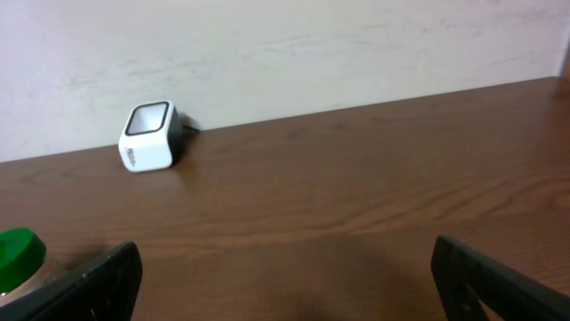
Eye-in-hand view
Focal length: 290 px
Before approaching the green-lidded jar, the arm must first move 8.5 inches left and 4.5 inches down.
The forward distance from the fingertips along the gripper's pointing direction to the green-lidded jar is 4.3 inches.
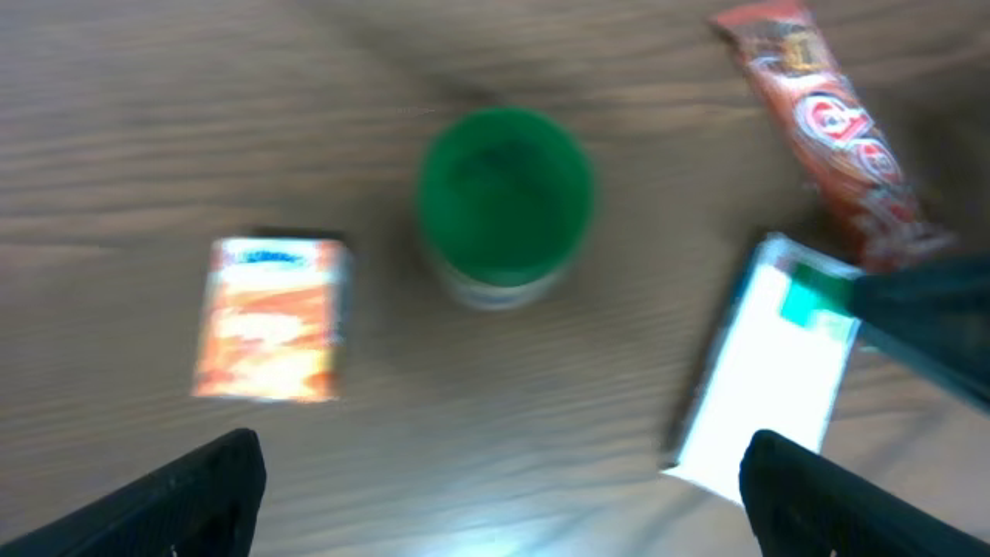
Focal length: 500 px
Before approaching the green-lidded jar, the arm must first move 0.1 inches right and 0.9 inches up.
The forward distance from the fingertips along the gripper's pointing direction to the green-lidded jar is 4.4 inches.
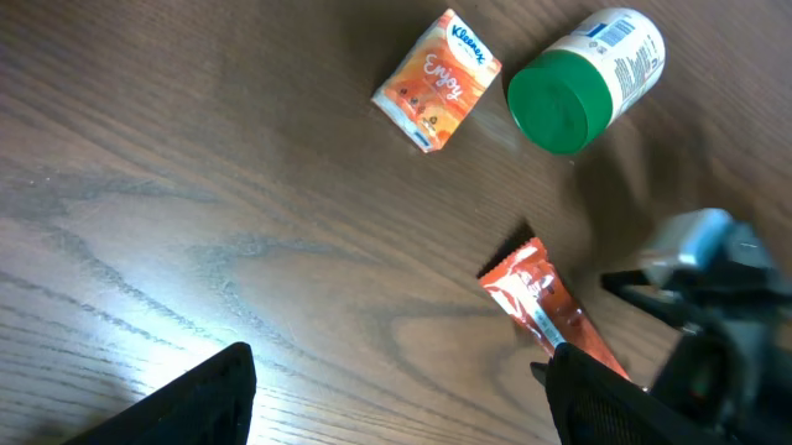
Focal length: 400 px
Before approaching the orange Kleenex tissue pack at (430, 93), the arm must first move 0.7 inches right and 1.4 inches up.
The forward distance from the fingertips along the gripper's pointing direction to the orange Kleenex tissue pack at (430, 93) is 7.1 inches.
